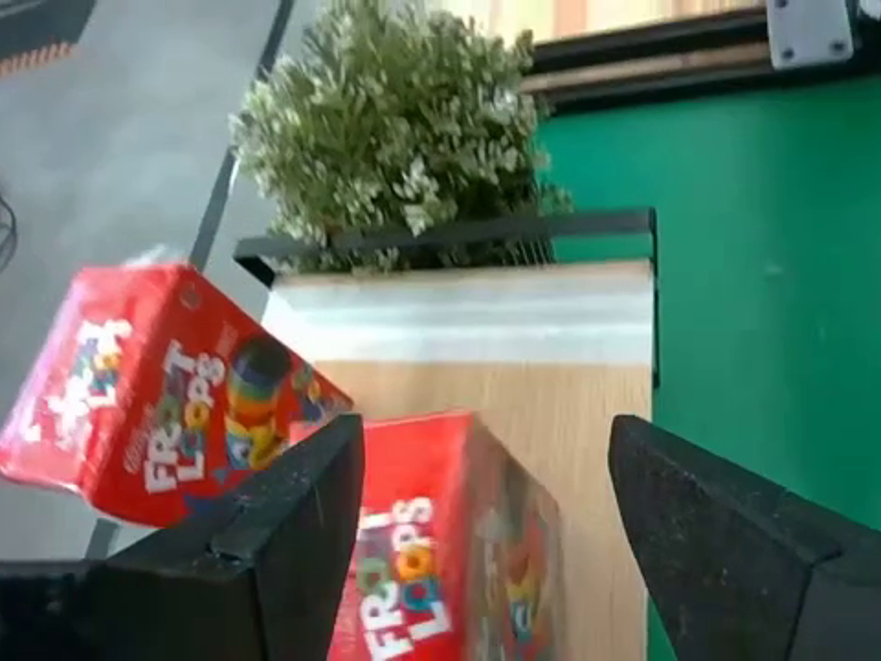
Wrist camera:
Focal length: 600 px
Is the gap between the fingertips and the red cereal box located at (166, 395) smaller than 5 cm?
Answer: no
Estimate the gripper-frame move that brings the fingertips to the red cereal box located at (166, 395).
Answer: 8.9 cm to the left; 2.1 cm down; 6.1 cm forward
